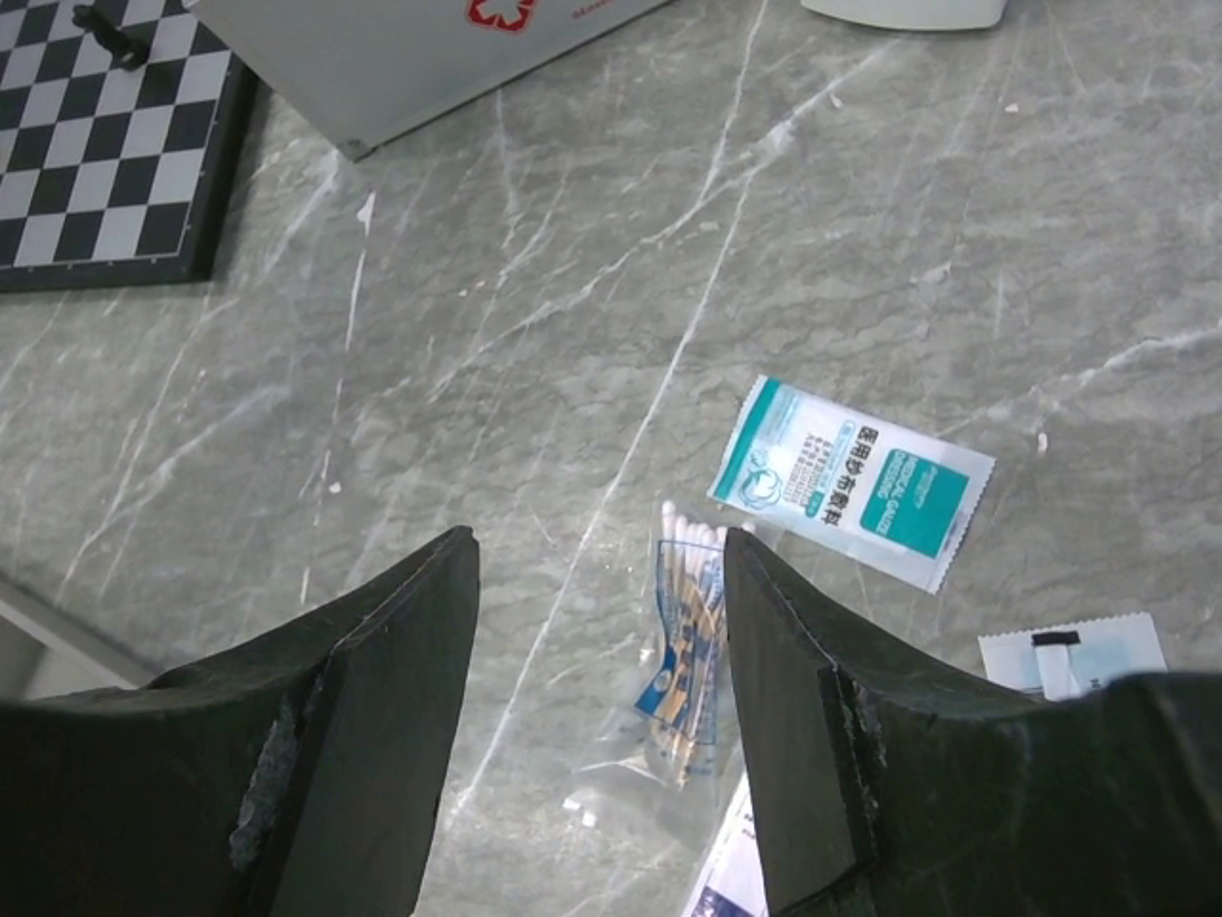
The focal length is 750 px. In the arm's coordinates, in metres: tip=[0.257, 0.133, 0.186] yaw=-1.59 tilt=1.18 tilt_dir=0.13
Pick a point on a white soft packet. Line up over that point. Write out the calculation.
White soft packet: at (875, 491)
Going straight down, the gripper lands at: (758, 610)
Offset right in the picture ≈ 0.050 m
Offset up in the picture ≈ 0.046 m
Picture right, in the arm's axes = (cos(yaw), sin(yaw)) = (cos(-1.59), sin(-1.59)) = (-0.019, -1.000)
Picture up, in the arm's axes = (-sin(yaw), cos(yaw)) = (1.000, -0.019)
Move = offset right · picture right + offset up · picture up = 0.050 · (-0.019, -1.000) + 0.046 · (1.000, -0.019) = (0.045, -0.051) m
Target = tip + move = (0.257, 0.133) + (0.045, -0.051) = (0.302, 0.082) m
Distance to move = √(0.045² + (-0.051)²) = 0.068 m
Lined up to begin with (within 0.02 m)? 0.068 ≥ 0.02, so no
